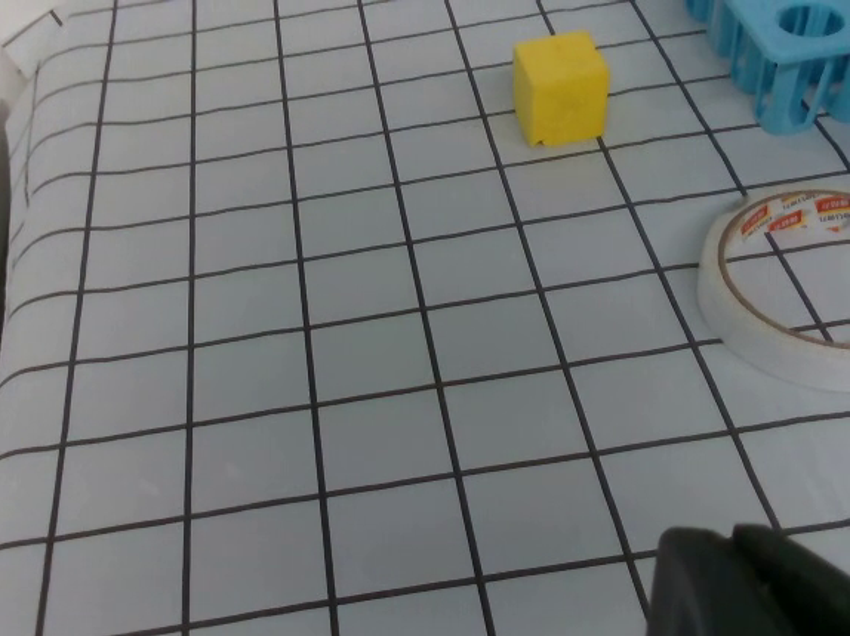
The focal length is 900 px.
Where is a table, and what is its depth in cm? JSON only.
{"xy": [348, 371], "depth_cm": 36.2}
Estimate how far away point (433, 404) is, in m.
0.347
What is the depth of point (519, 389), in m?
0.347
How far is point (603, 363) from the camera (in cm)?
35.1
